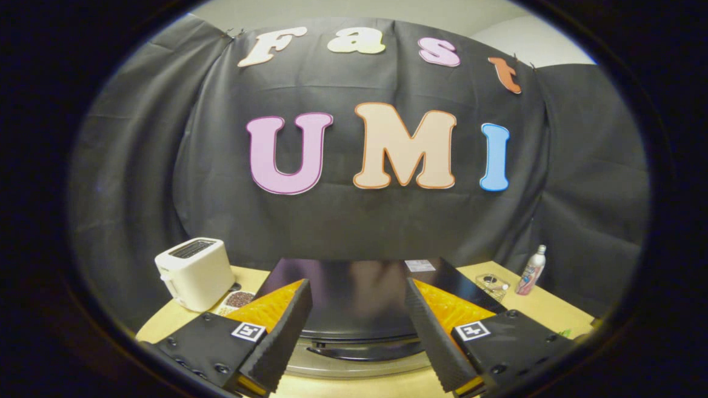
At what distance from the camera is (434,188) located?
63.7cm

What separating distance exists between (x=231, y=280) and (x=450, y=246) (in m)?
0.77

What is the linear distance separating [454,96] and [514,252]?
0.86 meters

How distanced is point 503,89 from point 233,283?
1.38 meters

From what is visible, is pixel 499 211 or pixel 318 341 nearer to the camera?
pixel 318 341

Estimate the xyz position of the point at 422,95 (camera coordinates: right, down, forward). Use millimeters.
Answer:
(234, -424, 582)

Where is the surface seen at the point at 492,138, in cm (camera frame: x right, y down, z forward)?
(54.4, -28.3, 61.4)

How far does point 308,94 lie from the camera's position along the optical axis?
0.57 metres

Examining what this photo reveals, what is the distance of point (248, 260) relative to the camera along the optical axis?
651 mm

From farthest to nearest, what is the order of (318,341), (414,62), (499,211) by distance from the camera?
(499,211) > (414,62) > (318,341)

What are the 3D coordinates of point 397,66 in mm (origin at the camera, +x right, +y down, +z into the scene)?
(152, -560, 560)

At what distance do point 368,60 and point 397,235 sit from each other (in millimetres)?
739

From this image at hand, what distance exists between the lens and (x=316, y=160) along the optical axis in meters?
0.61

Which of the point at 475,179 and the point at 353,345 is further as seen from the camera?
the point at 475,179

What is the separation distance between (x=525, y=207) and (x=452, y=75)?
2.443 ft

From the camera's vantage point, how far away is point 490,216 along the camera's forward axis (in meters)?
0.67

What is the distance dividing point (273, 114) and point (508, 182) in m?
0.95

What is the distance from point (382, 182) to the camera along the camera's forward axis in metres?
0.63

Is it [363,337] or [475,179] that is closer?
[363,337]

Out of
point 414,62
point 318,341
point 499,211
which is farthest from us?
point 499,211

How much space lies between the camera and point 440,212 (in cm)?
65.2

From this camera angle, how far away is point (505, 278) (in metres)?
0.53

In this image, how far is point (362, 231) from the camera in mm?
650
